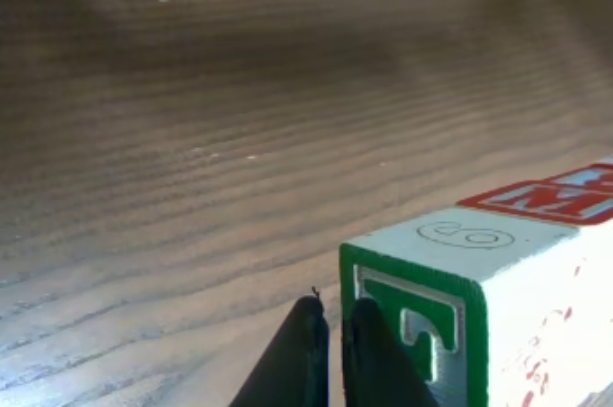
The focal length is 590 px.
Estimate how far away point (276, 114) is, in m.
0.209
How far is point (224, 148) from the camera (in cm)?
19.5
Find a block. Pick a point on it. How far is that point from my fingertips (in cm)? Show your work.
Where the fingertips would meet: pixel (332, 328), depth ≈ 9.5 cm
Block: pixel (532, 283), depth ≈ 8.9 cm
Ahead = object depth − fingertip depth = 8.9 − 9.5 = -0.6 cm
Right of the fingertips ≈ 3.1 cm
Down from the fingertips ≈ -0.9 cm
Total distance = √(ahead² + right² + down²) = √((-0.6)² + 3.1² + (-0.9)²) = 3.3 cm
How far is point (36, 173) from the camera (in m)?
0.160
